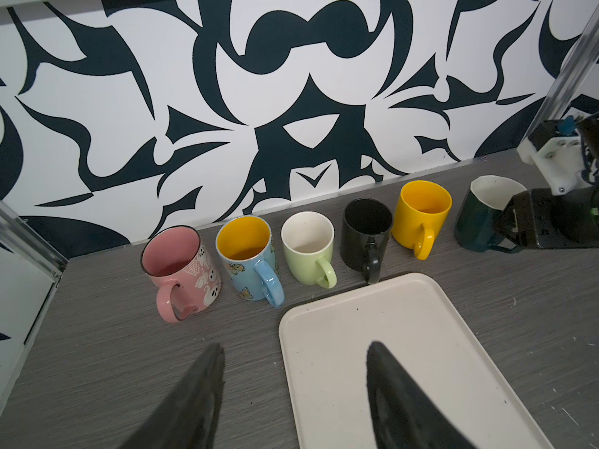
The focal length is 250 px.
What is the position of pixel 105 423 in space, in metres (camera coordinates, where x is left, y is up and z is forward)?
(0.260, -0.248, 0.338)

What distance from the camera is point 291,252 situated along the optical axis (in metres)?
0.37

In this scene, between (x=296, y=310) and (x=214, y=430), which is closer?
(x=214, y=430)

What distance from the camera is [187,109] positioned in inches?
16.72

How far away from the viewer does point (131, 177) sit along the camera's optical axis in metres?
0.48

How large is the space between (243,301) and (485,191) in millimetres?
449

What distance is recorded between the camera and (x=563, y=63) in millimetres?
565

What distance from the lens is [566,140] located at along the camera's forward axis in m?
0.30

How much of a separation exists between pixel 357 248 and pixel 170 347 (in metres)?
0.33

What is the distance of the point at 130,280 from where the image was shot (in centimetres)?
47.8

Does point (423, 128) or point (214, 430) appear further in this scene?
point (423, 128)

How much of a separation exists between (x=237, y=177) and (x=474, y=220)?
44.8cm

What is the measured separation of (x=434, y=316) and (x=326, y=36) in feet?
1.50

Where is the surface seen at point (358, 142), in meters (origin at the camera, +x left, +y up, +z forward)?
(-0.133, 0.173, 0.562)

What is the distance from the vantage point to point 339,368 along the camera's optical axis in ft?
1.19

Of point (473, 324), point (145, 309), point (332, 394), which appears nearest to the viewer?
point (332, 394)

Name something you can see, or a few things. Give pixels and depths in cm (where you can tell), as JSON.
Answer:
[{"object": "dark green mug", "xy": [480, 217], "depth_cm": 41.2}, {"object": "pink mug", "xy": [177, 268]}]

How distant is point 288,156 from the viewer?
0.54 meters
